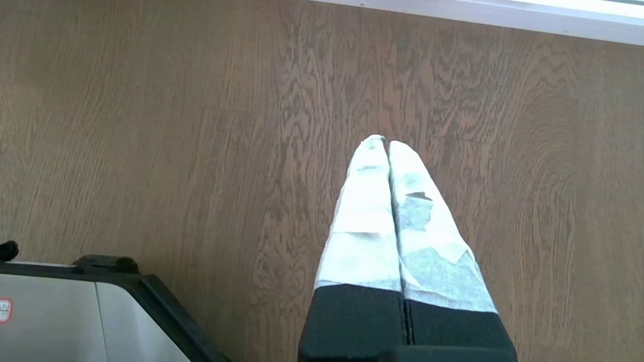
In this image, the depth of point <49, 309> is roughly 0.418 metres.
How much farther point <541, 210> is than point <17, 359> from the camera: 0.258 metres.
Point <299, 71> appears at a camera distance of 0.715 metres.
